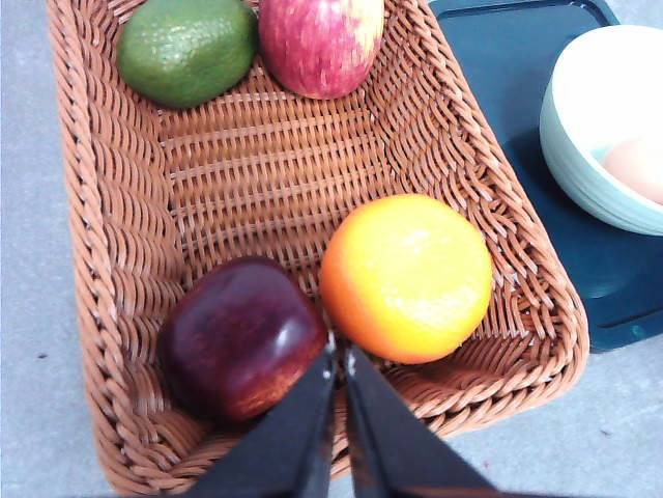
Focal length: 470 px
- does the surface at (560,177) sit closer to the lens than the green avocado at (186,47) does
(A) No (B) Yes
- (A) No
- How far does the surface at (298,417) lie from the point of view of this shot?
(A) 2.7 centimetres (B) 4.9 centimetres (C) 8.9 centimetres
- (C) 8.9 centimetres
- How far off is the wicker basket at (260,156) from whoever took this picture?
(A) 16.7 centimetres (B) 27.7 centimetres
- (B) 27.7 centimetres
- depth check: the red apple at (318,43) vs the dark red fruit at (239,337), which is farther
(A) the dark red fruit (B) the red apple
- (B) the red apple
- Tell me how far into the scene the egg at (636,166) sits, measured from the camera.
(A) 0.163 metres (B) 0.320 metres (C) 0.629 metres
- (B) 0.320 metres
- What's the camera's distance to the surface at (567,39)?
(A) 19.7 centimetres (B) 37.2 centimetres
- (B) 37.2 centimetres
